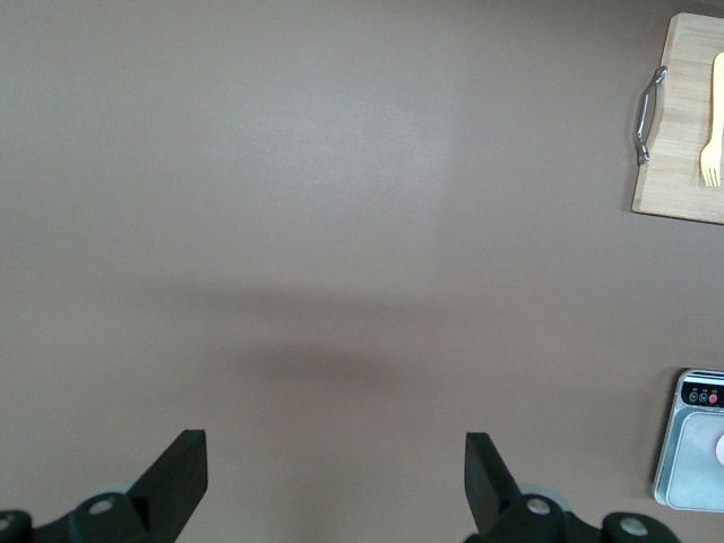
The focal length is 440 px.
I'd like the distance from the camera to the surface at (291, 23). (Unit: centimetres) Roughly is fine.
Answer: Around 50 centimetres
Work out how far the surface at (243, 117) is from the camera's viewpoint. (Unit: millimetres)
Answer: Around 513 millimetres
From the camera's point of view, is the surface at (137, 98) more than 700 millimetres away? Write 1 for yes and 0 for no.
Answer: 0
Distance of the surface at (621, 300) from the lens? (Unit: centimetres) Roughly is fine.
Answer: Around 59 centimetres
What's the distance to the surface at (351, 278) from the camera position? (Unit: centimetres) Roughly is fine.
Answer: Around 55 centimetres
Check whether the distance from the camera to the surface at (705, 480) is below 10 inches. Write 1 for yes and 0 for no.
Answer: 0
